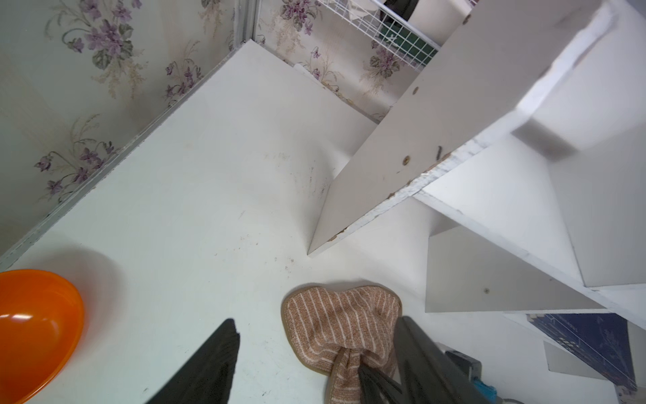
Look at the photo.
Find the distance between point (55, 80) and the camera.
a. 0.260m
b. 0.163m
a.
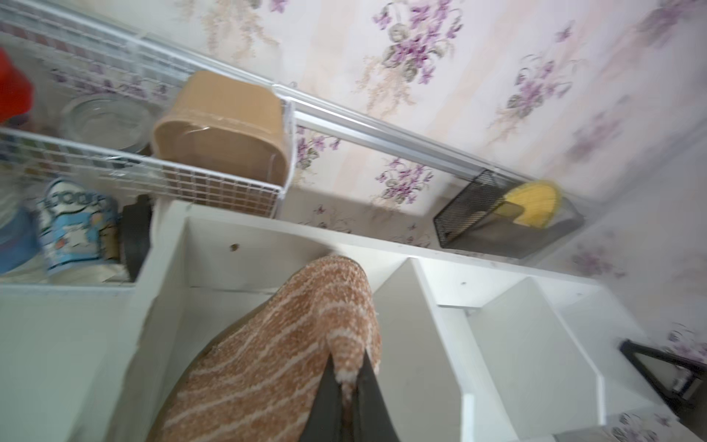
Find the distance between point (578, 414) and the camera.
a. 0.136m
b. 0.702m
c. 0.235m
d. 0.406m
c.
